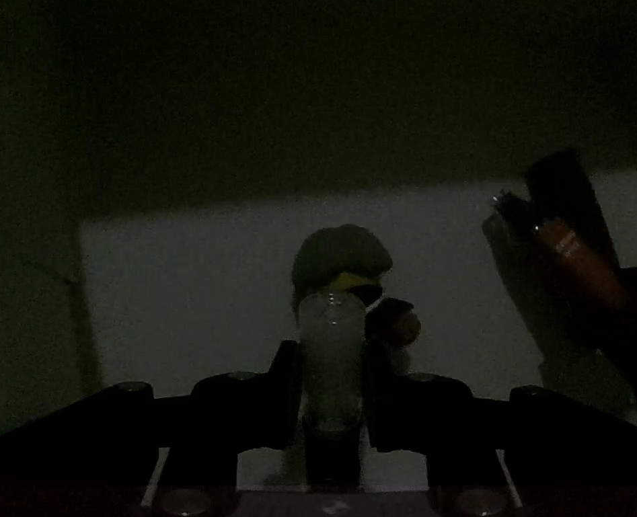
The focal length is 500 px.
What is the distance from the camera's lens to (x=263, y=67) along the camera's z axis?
208mm

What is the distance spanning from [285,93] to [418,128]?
6.2cm

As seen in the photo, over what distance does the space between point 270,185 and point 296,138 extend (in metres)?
0.023

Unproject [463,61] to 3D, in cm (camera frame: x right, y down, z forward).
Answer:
(7.2, -9.8, 23.2)

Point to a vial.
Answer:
(331, 342)

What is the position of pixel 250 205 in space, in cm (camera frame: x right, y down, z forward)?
(-2.7, -2.1, 20.1)

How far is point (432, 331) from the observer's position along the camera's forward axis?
0.696ft

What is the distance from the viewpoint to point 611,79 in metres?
0.259

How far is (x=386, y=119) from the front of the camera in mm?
219

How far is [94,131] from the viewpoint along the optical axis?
0.189m

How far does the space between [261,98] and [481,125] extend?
106 mm

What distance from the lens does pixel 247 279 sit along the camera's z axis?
197 millimetres

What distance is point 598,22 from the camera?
22.8 cm

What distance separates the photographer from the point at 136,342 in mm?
184

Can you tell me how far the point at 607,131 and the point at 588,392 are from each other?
14.7cm
